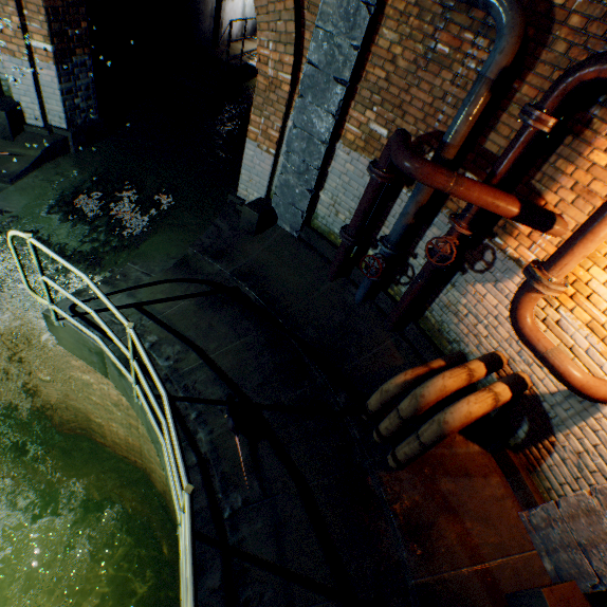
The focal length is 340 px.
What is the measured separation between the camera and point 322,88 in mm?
4346

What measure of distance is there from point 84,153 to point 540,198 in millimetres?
7528

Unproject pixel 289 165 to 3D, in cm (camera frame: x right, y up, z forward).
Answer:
(-22, 215, 520)

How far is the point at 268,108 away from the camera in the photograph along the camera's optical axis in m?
4.97

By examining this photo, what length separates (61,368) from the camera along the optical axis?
5.95 metres

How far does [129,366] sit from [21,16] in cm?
545

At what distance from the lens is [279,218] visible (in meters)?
5.83

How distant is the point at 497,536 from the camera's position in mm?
3516

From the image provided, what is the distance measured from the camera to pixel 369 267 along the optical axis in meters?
4.47

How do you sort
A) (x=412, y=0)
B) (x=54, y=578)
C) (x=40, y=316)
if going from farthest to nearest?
(x=54, y=578)
(x=40, y=316)
(x=412, y=0)

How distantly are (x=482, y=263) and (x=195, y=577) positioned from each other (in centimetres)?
387

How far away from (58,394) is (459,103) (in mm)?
8045

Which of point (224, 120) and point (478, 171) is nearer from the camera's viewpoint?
point (478, 171)

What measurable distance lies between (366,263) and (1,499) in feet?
41.4

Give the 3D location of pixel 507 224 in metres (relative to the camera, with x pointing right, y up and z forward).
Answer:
(2.20, 0.86, 3.56)

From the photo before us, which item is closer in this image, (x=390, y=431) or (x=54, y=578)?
(x=390, y=431)

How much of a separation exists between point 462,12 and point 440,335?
3619 mm

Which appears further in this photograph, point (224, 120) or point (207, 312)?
point (224, 120)

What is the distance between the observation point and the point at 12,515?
10763 millimetres

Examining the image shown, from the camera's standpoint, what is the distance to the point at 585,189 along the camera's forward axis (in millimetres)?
2942

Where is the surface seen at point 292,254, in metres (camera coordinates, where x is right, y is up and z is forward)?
(-0.18, 0.84, 5.71)

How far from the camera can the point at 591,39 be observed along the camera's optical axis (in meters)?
2.68

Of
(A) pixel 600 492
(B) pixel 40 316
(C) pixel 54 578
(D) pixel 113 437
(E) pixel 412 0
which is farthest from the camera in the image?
(C) pixel 54 578
